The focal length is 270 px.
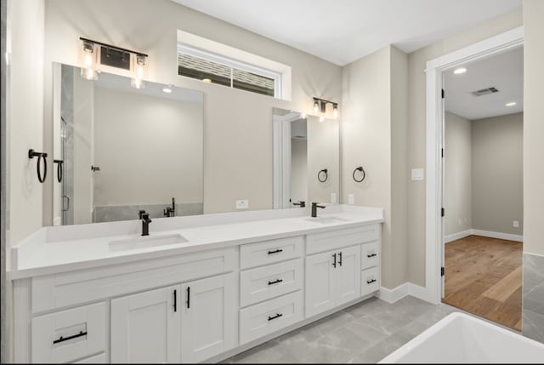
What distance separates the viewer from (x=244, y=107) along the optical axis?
2434mm

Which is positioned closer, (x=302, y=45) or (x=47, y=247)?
(x=47, y=247)

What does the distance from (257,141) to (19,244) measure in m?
1.77

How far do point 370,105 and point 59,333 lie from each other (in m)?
2.92

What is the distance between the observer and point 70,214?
170cm

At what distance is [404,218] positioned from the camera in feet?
9.14

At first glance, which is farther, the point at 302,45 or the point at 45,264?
the point at 302,45

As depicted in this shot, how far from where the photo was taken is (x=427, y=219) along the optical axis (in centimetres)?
264

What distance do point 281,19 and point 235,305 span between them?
7.39 ft

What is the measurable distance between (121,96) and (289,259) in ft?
5.45

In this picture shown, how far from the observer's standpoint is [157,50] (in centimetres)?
202

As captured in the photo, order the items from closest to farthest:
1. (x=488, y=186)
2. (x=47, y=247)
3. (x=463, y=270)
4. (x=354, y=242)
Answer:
(x=47, y=247) < (x=354, y=242) < (x=463, y=270) < (x=488, y=186)

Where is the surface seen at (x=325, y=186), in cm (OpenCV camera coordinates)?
(59, 5, 298)

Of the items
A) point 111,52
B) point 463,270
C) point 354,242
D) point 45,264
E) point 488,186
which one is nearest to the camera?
point 45,264

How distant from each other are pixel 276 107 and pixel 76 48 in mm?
1598

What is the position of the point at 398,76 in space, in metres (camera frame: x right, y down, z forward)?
(1.29, -1.08, 2.74)

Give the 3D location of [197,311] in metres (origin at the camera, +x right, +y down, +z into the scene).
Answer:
(-0.44, 0.77, 1.61)

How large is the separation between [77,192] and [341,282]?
2089 millimetres

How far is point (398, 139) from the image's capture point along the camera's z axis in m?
2.71

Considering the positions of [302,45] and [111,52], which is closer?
[111,52]

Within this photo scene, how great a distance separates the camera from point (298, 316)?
200cm

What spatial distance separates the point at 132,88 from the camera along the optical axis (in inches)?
75.1

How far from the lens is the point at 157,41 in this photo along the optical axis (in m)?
2.01
